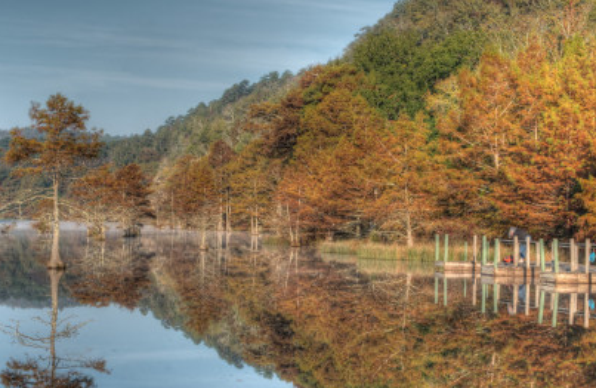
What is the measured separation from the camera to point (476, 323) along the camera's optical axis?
63.6 ft

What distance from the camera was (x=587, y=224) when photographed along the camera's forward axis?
36835 mm

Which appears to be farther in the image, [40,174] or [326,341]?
[40,174]

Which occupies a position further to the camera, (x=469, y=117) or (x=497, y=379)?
(x=469, y=117)

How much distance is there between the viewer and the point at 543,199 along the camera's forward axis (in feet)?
124

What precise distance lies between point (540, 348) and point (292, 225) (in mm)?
48682

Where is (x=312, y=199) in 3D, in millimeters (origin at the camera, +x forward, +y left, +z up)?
(57226, -926, -329)

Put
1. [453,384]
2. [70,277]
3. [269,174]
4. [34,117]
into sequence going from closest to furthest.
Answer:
[453,384] → [70,277] → [34,117] → [269,174]

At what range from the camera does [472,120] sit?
4514 cm

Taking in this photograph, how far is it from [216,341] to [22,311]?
5780mm

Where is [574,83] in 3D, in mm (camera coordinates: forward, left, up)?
(39800, -12027, 4789)

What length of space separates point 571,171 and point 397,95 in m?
43.0

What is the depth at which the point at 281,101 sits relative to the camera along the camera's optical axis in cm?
7668

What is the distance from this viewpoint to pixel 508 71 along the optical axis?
45906 millimetres

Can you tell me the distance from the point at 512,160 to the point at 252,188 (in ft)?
120

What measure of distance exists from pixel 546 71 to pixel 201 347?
33277 millimetres

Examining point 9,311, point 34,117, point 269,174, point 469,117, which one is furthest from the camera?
point 269,174

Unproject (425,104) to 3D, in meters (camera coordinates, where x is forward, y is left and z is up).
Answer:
(69.29, -9.64, 6.78)

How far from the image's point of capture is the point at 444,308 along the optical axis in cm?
2254

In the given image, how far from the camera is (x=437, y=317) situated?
20370 mm

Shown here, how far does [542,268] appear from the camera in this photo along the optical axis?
107 ft

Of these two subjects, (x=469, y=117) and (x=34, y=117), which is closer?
(x=34, y=117)

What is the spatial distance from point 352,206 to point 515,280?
20.6 meters
